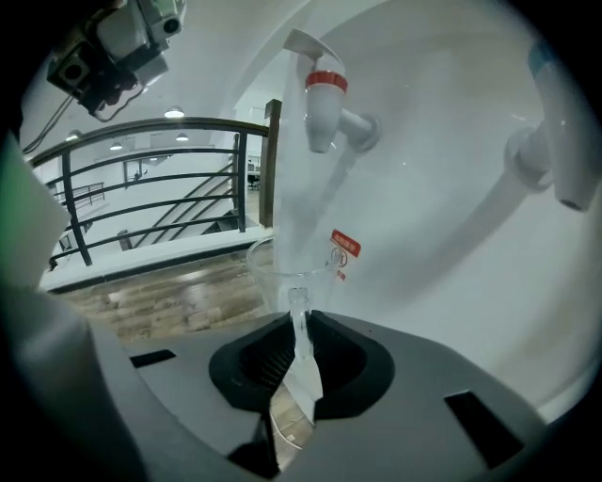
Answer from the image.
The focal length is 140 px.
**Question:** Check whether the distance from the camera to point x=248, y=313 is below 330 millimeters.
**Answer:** no

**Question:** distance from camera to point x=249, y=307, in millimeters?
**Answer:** That's 667 millimeters.

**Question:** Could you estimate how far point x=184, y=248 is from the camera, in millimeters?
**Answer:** The depth is 896 millimeters.

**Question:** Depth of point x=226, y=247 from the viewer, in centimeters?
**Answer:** It's roughly 105.8 centimeters from the lens.

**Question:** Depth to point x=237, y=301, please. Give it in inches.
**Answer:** Somewhere near 26.9 inches.

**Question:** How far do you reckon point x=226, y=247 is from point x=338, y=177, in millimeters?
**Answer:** I'd say 1149 millimeters.

